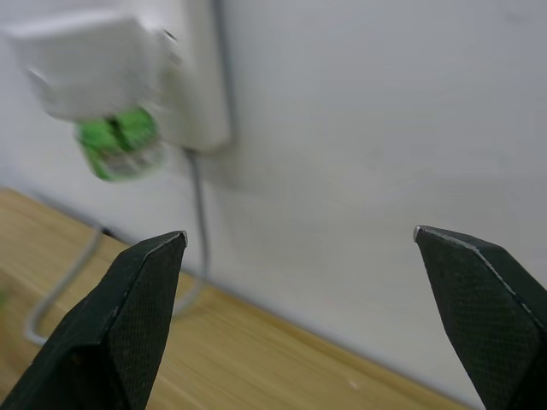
### Need depth of pixel (490,377) from the camera. Measure in centimeters.
6.9

### What's the depth of pixel (280,360) in this frame? Measure in centimeters.
28.9

### Could you estimate how far pixel (207,325) is from the camera? Measure in centimeters.
31.9

### quick q: pixel (175,376) under 40 cm from the cam? Reply YES or NO.
YES.

### Tell me whether pixel (155,331) is closer to the camera than pixel (369,394). Reply YES or NO.
YES.

### How far from pixel (207,325) is pixel (155,331)? Measure in centimeters.
25.8

### the depth at pixel (123,137)? Measure in centimeters.
17.9

